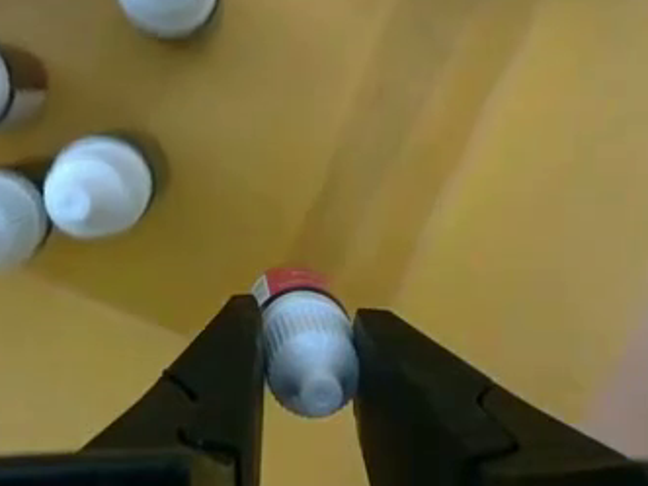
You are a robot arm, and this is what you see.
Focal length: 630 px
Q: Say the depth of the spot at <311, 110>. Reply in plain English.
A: Roughly 147 mm.
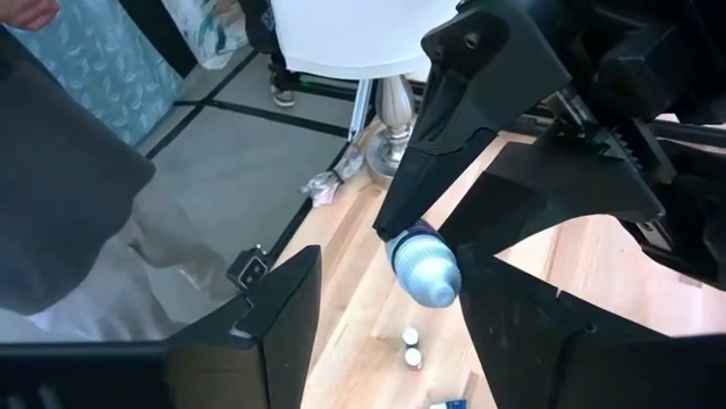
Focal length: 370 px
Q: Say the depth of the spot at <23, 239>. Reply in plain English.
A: Roughly 588 mm.
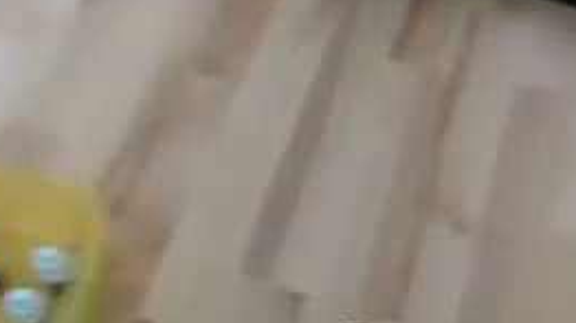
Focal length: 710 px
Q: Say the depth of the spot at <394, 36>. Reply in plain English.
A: Roughly 517 mm.
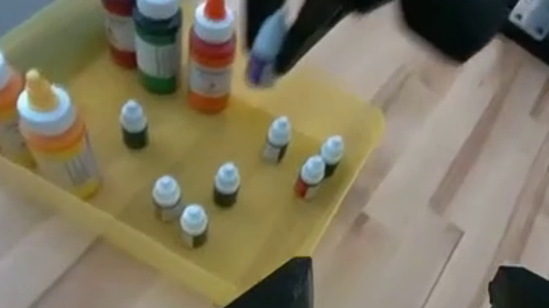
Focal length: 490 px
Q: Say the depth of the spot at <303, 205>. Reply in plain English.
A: Roughly 411 mm.
